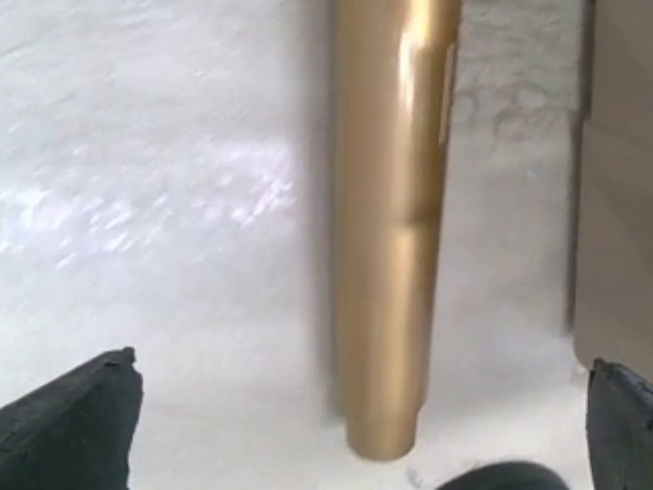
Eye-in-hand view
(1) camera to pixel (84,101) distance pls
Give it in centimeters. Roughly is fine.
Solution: approx. 24 centimeters
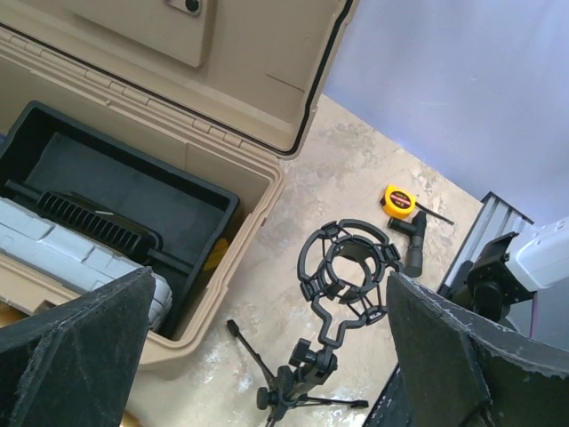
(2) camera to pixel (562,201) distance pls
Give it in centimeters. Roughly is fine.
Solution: approx. 69 centimeters
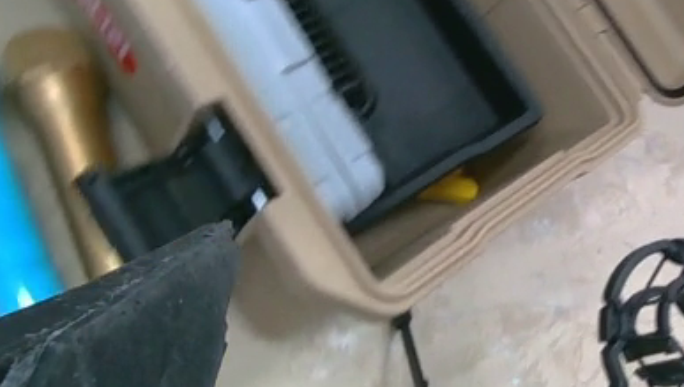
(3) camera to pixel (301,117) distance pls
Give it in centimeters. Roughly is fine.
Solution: approx. 39 centimeters
